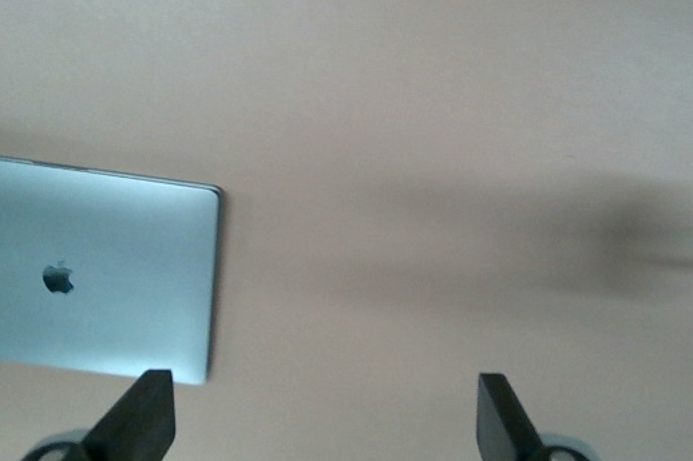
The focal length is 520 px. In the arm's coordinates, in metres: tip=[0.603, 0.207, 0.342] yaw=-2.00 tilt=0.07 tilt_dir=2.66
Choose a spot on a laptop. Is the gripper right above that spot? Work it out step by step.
Laptop: pixel (74, 267)
Spot straight below the gripper: (351, 191)
Gap right in the image ≈ -0.273 m
Gap up in the image ≈ -0.072 m
Image right, in the arm's axes = (cos(yaw), sin(yaw)) = (cos(-2.00), sin(-2.00)) = (-0.416, -0.909)
Image up, in the arm's axes = (-sin(yaw), cos(yaw)) = (0.909, -0.416)
Move = gap right * image right + gap up * image up = -0.273 * (-0.416, -0.909) + (-0.072) * (0.909, -0.416) = (0.048, 0.278) m
Goal = tip + move = (0.603, 0.207) + (0.048, 0.278) = (0.651, 0.485) m
Distance to move = sqrt(0.048^2 + 0.278^2) = 0.282 m
Lined up (within 0.02 m)? 0.282 >= 0.02, so no
